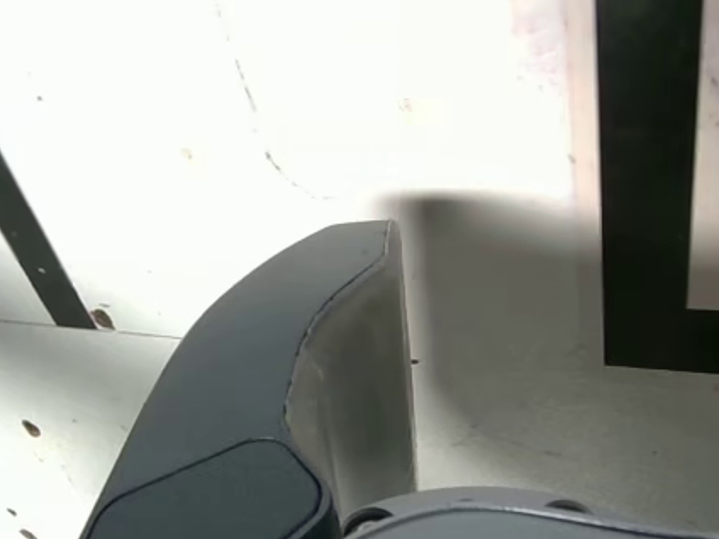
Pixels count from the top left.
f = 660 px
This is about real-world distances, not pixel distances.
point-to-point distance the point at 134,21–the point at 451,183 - 8.3 centimeters
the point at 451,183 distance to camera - 14.9 centimeters
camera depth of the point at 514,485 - 19.7 centimeters
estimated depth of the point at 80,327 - 23.8 centimeters
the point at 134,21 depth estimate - 15.8 centimeters
